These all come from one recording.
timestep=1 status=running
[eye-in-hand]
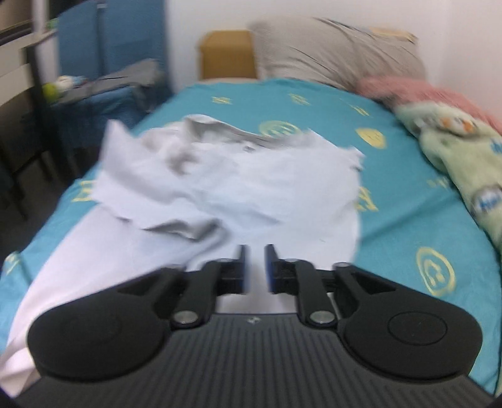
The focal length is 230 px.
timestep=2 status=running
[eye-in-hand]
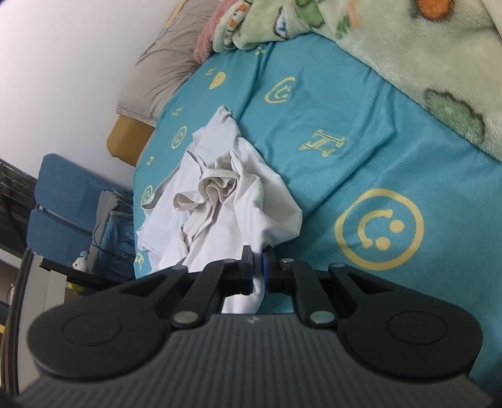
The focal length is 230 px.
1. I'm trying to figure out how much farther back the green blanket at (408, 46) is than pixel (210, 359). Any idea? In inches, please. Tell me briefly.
Approximately 4.8 in.
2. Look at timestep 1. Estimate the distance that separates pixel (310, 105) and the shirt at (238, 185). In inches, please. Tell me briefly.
Around 15.0 in.
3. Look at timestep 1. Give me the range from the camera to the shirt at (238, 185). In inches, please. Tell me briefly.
It's 10.2 in away.
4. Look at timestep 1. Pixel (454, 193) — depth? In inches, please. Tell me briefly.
Somewhere near 12.0 in.
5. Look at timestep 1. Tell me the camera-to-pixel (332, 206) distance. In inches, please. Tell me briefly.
Pixel (332, 206) sits about 9.4 in away.
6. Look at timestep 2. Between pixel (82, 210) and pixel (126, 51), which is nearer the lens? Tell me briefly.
Pixel (126, 51), by the look of it.
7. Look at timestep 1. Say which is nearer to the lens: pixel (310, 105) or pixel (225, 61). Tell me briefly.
It's pixel (310, 105).
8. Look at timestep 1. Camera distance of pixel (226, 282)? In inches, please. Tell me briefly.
About 3.4 in.
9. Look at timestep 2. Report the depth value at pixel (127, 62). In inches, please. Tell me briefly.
Maybe 35.3 in.
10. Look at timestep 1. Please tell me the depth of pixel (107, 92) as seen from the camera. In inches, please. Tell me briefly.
It's 25.3 in away.
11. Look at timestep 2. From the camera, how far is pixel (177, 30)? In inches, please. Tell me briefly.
It's 31.1 in away.
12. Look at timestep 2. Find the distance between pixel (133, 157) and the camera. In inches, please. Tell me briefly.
Looks like 40.6 in.
